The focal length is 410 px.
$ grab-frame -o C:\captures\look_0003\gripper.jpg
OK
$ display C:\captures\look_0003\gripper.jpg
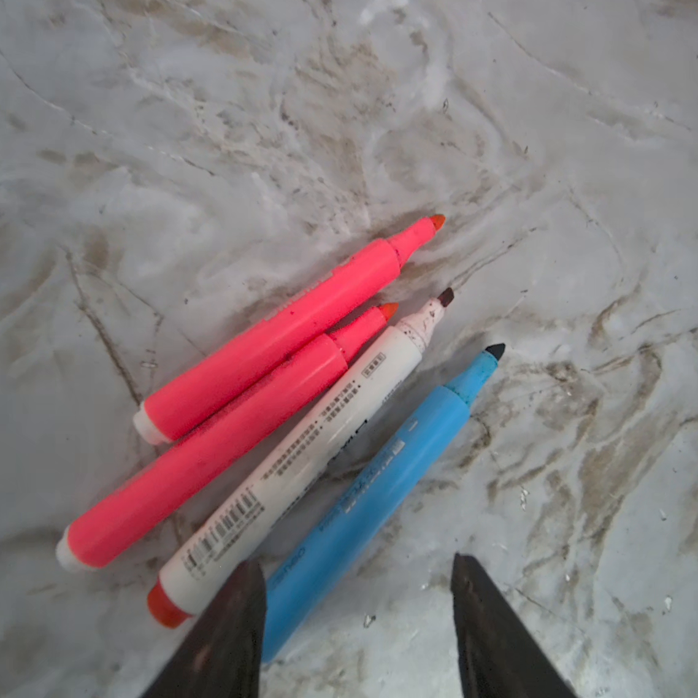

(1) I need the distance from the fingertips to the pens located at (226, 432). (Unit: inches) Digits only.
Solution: 2.3
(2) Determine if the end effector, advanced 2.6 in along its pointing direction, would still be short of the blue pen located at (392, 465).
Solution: No
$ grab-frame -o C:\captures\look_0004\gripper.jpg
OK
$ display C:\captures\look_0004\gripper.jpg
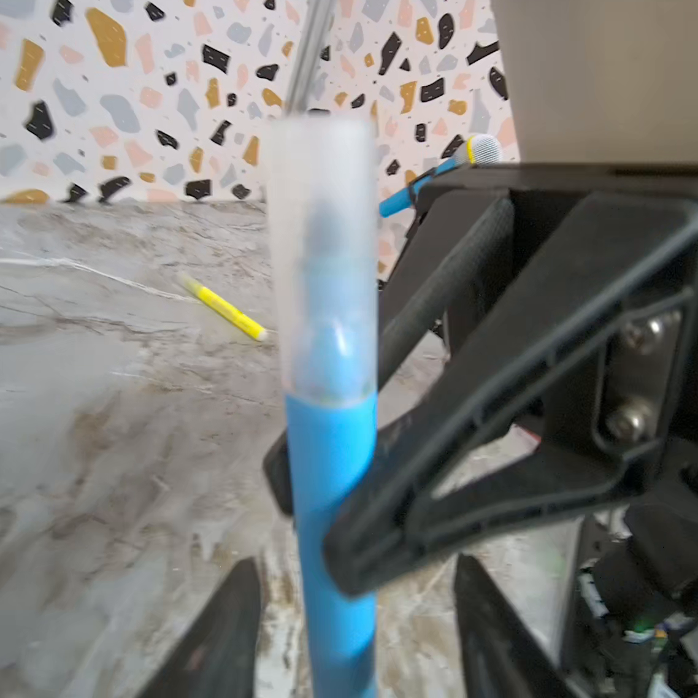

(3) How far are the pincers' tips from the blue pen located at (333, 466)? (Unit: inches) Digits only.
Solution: 1.8
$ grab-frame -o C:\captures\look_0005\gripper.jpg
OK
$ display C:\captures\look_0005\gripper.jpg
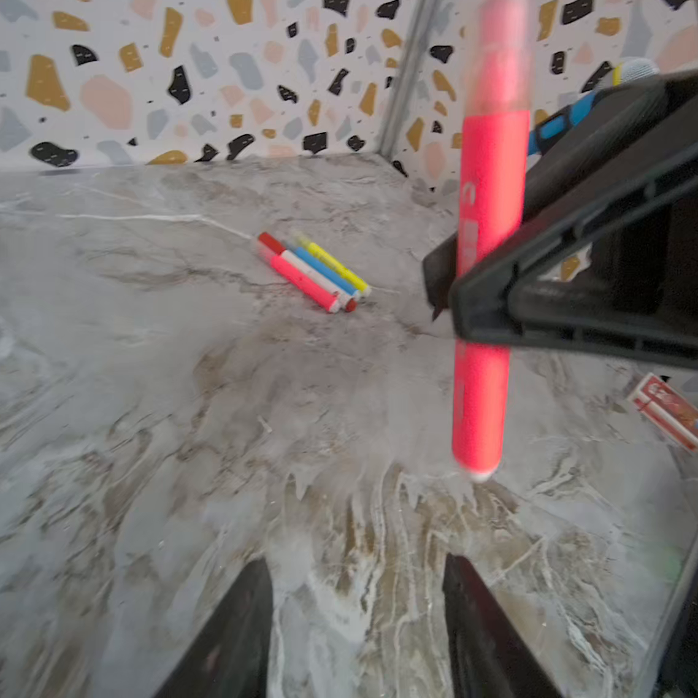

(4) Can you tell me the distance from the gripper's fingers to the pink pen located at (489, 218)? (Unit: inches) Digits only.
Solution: 3.4
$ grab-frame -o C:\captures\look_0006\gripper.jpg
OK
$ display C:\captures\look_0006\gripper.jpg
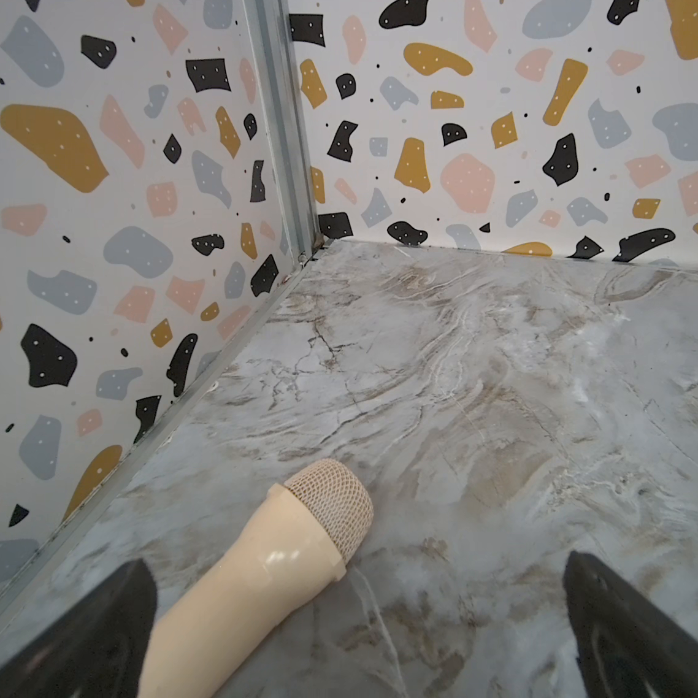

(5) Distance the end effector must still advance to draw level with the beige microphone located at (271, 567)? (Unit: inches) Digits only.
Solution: 1.9
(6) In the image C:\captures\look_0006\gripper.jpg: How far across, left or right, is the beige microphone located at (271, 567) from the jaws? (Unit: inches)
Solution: 1.5 to the left
